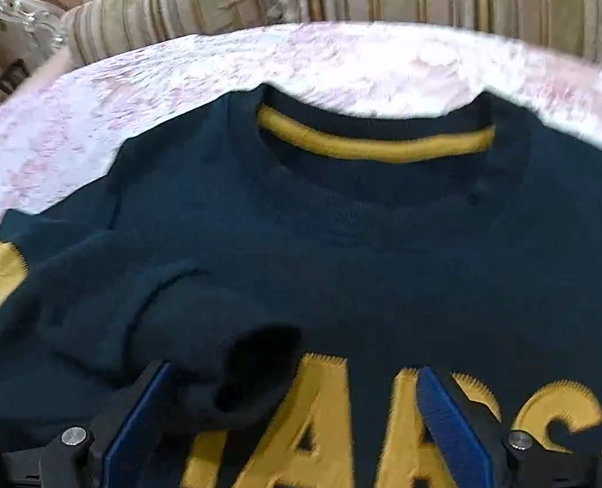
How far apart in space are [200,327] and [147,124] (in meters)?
0.202

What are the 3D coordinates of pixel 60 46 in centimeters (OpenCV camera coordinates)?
(-65.2, -55.9, 70.9)

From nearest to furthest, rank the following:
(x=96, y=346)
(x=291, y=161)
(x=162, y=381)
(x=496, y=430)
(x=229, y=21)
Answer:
(x=496, y=430) → (x=162, y=381) → (x=96, y=346) → (x=291, y=161) → (x=229, y=21)

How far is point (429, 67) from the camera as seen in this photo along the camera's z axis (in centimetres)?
21.7

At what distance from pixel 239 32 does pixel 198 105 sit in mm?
120

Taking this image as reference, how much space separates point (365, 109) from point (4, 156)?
427mm

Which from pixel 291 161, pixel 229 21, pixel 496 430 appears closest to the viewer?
pixel 496 430

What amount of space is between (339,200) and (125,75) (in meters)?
0.308

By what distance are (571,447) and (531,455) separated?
59 millimetres

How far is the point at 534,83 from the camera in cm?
19.3

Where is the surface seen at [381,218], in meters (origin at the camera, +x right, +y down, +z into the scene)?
(0.034, -0.011, 0.150)

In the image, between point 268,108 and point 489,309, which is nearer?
point 489,309

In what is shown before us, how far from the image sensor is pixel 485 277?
0.127m

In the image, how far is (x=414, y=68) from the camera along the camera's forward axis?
219mm

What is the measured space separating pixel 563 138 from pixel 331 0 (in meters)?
0.424

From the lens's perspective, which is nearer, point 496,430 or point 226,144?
point 496,430

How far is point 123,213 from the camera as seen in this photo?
0.602ft

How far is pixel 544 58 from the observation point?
0.678 feet

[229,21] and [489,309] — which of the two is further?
[229,21]

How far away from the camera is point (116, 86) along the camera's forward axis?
0.311m

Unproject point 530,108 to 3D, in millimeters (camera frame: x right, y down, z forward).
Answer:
(145, -89, 182)

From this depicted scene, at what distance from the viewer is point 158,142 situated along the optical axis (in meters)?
0.197

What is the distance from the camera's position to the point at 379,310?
0.131 metres
